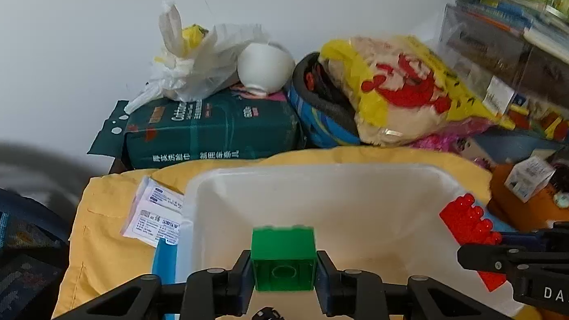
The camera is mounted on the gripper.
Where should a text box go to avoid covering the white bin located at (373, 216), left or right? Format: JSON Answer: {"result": "left"}
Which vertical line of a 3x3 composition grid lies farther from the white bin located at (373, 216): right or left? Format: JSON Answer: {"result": "left"}
